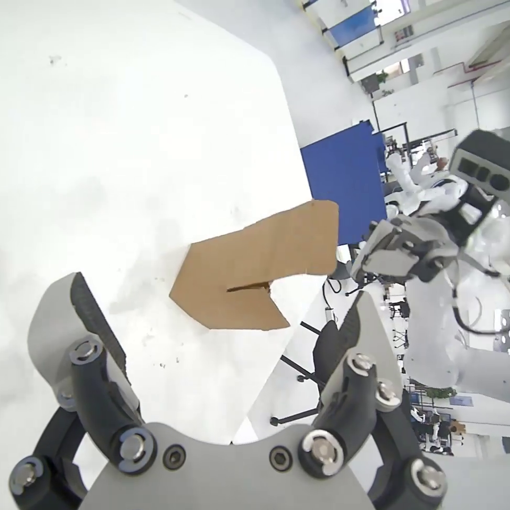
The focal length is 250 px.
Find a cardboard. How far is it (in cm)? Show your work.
Position in the image: (221, 285)
Opposite edges: (245, 227), (281, 327)
Span in pixels = √((281 − 245)² + (327 − 227)²) = 106 px
Physical span ≈ 10.7 cm
Depth = focal length × physical span ÷ span in pixels = 250 × 10.7 ÷ 106 = 25.2 cm
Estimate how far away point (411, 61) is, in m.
4.860
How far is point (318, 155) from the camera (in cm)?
141.3
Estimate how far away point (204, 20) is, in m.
0.389
